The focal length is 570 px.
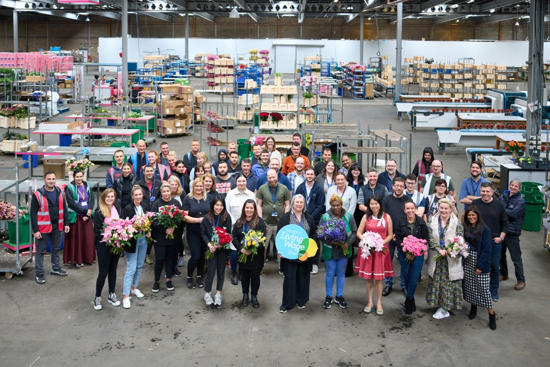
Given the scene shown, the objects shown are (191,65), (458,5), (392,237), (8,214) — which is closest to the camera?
(392,237)

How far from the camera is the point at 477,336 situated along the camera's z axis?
6.07 meters

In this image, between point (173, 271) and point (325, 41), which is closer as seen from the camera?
point (173, 271)

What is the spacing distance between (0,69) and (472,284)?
2317 cm

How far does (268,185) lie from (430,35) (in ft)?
147

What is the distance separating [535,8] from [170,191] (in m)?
9.89

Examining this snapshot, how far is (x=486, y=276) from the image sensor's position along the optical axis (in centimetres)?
628

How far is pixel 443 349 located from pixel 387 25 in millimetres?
45806

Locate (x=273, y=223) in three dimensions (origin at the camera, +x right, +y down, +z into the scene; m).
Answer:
(-0.02, 0.54, 7.57)

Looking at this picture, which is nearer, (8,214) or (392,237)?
(392,237)

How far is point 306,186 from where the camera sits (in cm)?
767

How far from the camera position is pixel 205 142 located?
53.0ft

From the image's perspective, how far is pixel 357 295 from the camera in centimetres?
712

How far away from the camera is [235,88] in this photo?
1020 inches

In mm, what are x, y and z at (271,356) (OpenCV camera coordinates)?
(-34, 1722, 5625)

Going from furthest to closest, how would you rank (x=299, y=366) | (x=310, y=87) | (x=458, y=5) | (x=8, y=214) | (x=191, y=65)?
(x=191, y=65) > (x=458, y=5) > (x=310, y=87) > (x=8, y=214) > (x=299, y=366)

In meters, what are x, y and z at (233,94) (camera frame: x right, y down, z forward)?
(-2.42, -5.13, 32.69)

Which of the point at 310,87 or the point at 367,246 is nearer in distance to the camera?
the point at 367,246

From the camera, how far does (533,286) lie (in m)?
7.57

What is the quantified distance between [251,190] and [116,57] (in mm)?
40512

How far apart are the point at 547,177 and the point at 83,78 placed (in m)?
23.4

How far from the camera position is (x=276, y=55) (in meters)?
41.3

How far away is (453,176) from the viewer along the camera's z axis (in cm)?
1410
